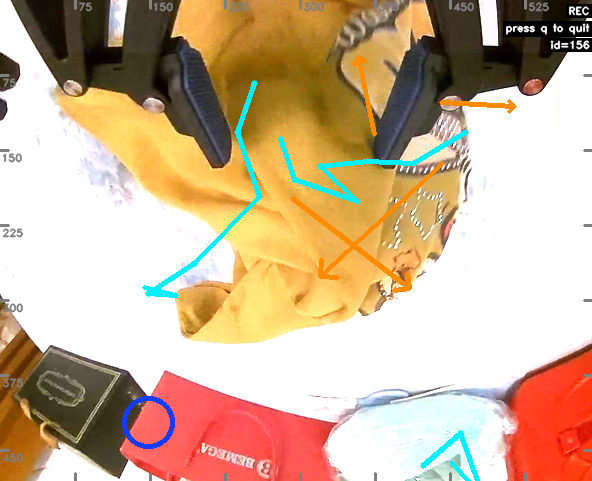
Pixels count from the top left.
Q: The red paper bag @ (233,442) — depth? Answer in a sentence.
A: That's 0.309 m.
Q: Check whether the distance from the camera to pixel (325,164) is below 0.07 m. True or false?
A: False.
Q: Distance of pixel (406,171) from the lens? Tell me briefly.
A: Approximately 0.132 m.
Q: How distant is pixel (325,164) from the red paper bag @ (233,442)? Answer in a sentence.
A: My estimate is 0.353 m.
